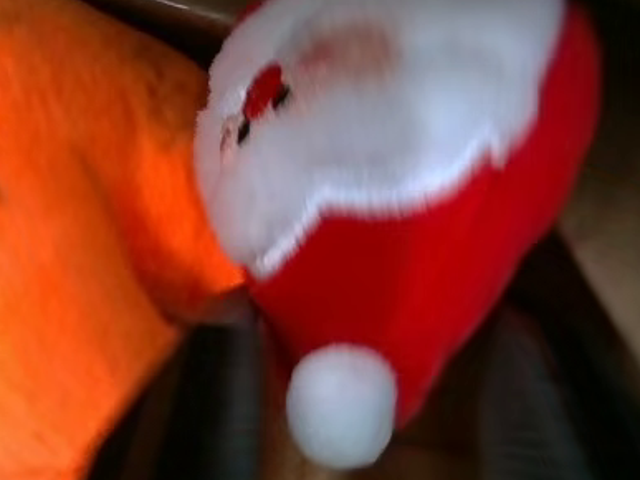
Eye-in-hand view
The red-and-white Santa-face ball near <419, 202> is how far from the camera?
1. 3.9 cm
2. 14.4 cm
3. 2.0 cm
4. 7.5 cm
4
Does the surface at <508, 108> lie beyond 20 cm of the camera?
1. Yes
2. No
2
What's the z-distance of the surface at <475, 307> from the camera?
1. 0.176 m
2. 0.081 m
2
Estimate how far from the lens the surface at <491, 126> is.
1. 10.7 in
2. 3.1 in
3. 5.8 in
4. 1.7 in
2
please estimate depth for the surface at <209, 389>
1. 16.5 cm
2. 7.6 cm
2
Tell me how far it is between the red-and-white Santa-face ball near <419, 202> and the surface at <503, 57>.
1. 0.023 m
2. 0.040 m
1
